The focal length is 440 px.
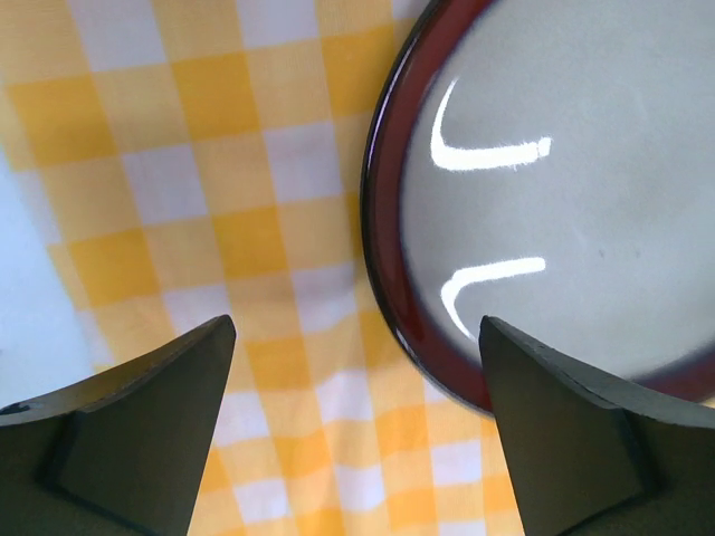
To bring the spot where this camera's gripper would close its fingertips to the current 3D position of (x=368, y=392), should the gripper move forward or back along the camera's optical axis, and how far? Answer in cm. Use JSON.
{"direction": "forward", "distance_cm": 3.9}

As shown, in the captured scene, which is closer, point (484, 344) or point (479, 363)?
point (484, 344)

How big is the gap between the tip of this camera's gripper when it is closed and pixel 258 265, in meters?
0.043

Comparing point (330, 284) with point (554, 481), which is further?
point (330, 284)

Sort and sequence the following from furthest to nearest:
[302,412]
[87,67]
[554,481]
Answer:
1. [302,412]
2. [87,67]
3. [554,481]

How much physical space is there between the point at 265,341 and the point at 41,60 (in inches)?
4.73

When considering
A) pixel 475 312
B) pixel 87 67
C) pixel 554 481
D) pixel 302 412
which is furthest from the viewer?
pixel 302 412

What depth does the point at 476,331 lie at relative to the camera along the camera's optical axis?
173 millimetres

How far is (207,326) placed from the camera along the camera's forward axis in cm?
12.9

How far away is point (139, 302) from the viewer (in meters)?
0.168

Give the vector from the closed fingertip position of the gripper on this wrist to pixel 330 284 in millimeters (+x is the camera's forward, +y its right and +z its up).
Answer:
(20, -5, 17)

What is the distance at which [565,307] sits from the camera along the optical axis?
0.554 ft

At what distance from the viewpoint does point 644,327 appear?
0.174 metres

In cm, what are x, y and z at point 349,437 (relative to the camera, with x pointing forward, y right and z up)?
(19.8, 0.1, -7.0)

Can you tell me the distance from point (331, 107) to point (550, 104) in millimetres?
74

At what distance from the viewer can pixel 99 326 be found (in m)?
0.171

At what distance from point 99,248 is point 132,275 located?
0.048 feet

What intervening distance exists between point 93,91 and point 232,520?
7.70 inches

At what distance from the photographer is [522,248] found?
0.518ft

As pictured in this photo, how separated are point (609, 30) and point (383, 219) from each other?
95 millimetres

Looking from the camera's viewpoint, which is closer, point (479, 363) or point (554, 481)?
point (554, 481)

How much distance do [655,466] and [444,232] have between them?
108 mm

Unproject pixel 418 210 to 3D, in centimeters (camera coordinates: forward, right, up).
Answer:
(15.3, 2.5, 2.6)

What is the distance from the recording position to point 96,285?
0.164 meters

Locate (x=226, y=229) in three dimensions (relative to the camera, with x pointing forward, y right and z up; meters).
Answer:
(0.160, -0.045, 0.020)

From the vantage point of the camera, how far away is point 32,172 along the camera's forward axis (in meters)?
0.148

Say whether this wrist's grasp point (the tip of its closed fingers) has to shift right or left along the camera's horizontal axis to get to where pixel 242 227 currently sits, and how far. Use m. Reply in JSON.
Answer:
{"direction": "left", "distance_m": 0.037}
